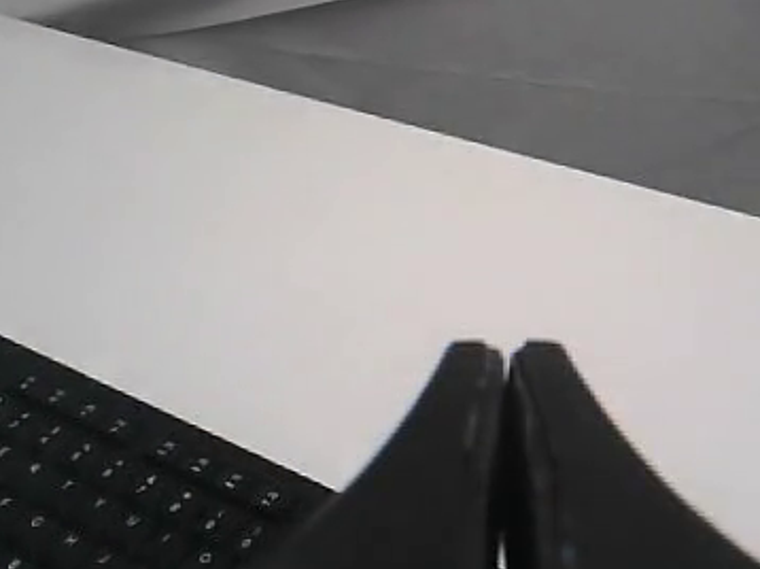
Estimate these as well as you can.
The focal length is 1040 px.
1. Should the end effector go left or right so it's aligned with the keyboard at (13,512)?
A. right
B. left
B
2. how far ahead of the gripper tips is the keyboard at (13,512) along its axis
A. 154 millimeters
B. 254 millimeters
B
